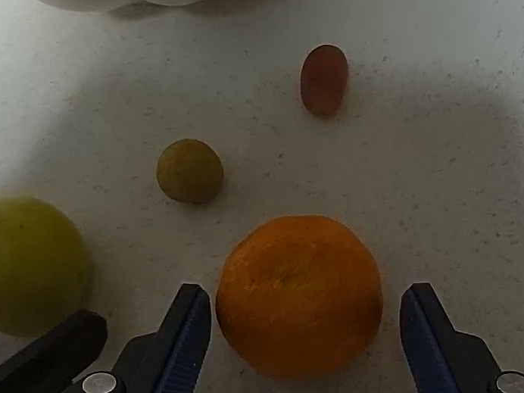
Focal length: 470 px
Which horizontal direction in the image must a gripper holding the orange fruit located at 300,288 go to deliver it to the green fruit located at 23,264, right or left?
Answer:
left
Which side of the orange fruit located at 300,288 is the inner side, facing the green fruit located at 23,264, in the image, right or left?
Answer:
left
